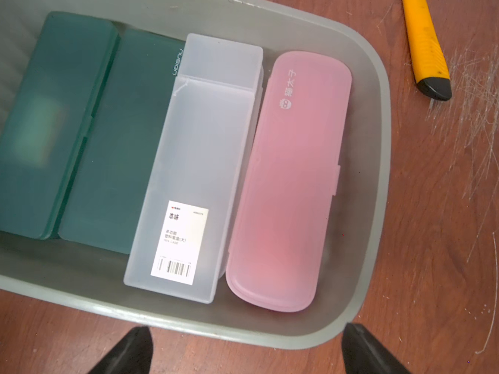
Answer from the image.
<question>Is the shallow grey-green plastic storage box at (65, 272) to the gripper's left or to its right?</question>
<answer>left</answer>
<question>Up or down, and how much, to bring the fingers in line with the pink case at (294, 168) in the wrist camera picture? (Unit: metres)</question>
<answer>up by 0.013 m</answer>
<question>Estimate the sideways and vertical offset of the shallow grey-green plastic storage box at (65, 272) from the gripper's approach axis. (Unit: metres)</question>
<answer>left by 0.148 m, down by 0.049 m</answer>
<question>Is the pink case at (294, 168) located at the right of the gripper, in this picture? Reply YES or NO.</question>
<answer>YES</answer>
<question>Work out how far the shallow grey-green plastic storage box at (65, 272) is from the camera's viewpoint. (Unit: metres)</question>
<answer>about 0.199 m</answer>
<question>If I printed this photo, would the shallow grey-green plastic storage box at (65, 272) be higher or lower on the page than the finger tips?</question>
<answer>higher</answer>
